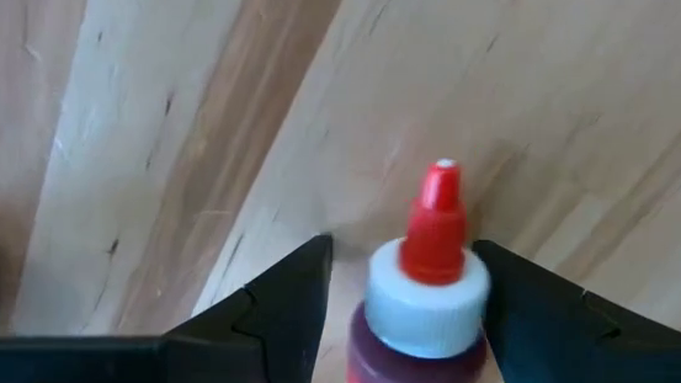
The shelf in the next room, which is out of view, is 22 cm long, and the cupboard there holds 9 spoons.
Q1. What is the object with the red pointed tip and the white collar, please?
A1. A bottle

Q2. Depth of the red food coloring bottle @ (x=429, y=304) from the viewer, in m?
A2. 0.082 m

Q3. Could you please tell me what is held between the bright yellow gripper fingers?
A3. The gripper fingers are actually black, not bright yellow.

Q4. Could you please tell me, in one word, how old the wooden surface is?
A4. Unknown

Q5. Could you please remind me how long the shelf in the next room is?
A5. 22 cm

